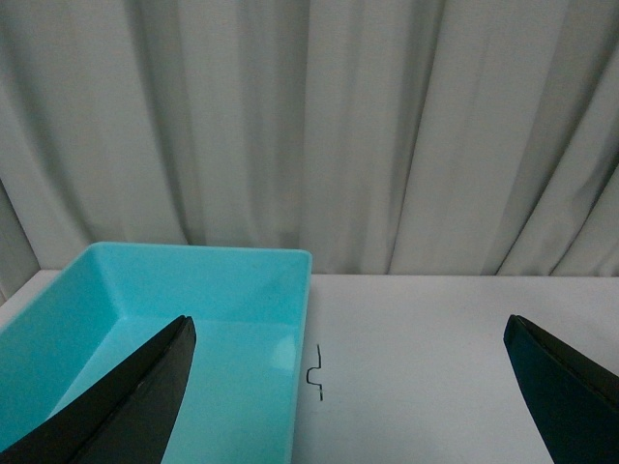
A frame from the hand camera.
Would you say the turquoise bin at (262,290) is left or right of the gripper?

Left

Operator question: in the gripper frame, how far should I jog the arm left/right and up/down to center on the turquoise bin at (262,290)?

Left 0.061 m, down 0.200 m

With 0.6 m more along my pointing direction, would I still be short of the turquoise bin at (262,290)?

No

